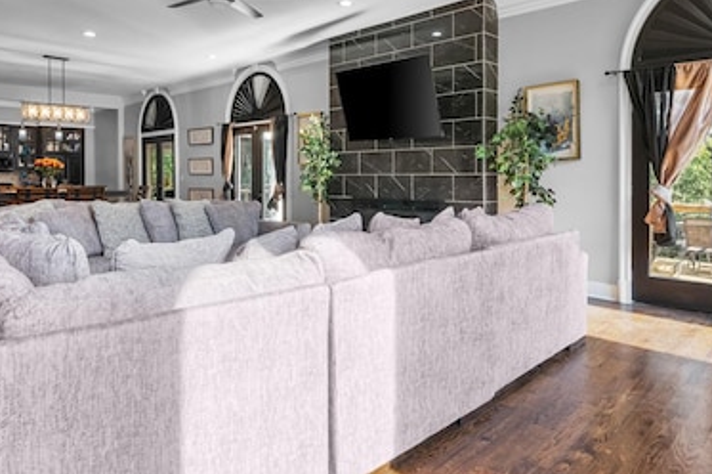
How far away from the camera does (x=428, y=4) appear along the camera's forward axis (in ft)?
17.5

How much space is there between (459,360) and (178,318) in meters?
1.35

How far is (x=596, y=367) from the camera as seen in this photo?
10.2 feet

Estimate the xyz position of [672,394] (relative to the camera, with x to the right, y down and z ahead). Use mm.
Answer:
(1641, 801, 2710)

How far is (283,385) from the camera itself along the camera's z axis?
1.74m

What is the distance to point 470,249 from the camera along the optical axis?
8.86 ft

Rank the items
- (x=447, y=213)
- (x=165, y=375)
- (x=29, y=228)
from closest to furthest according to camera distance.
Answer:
(x=165, y=375), (x=447, y=213), (x=29, y=228)

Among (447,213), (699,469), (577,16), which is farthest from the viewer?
(577,16)

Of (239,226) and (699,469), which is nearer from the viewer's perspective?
(699,469)

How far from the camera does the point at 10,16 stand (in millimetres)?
5895

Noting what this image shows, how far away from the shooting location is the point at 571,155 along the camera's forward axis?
4638 mm

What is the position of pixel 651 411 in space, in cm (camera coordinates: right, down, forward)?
(143, 83, 254)

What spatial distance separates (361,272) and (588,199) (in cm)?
333

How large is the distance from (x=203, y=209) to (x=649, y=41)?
4247mm

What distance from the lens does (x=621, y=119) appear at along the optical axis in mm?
4267

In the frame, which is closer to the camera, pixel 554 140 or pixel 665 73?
pixel 665 73

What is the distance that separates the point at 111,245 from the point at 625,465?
4.22 metres

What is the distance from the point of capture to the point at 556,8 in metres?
4.60

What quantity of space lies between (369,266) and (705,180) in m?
3.32

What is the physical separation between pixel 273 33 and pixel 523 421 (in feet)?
18.2

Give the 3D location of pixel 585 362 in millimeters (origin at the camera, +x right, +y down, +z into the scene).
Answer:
(1396, 742, 3205)

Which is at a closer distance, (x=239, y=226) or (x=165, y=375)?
(x=165, y=375)

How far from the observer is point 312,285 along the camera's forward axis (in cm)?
184
